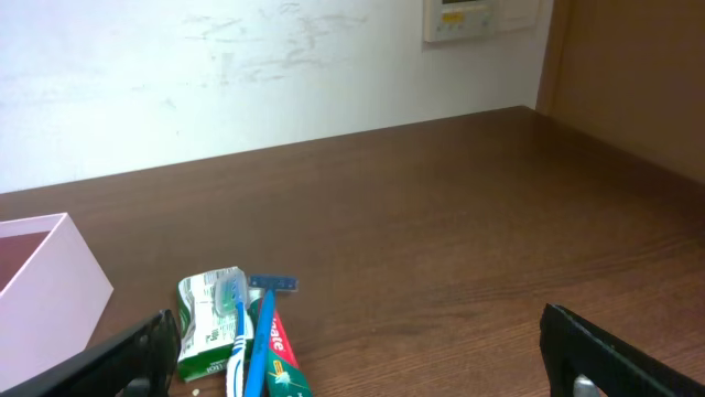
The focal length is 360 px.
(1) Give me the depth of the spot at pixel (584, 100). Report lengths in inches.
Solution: Around 24.4 inches.
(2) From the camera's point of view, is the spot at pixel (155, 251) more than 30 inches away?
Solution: No.
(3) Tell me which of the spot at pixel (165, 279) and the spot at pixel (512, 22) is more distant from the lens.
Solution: The spot at pixel (512, 22).
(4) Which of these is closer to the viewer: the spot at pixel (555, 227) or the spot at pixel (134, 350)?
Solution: The spot at pixel (134, 350).
